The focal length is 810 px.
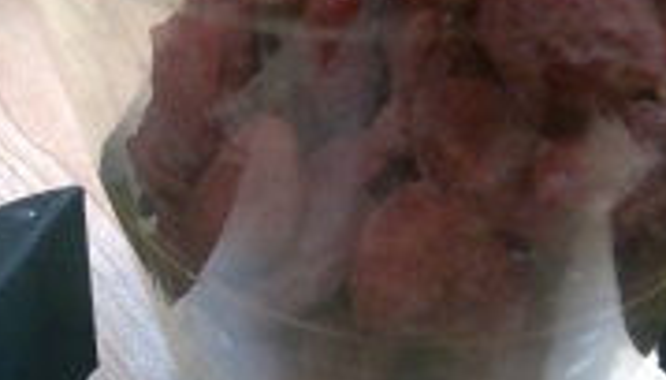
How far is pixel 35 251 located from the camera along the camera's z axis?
85mm

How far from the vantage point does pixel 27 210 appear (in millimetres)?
93

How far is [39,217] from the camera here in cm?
9.0

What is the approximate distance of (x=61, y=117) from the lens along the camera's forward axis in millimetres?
208
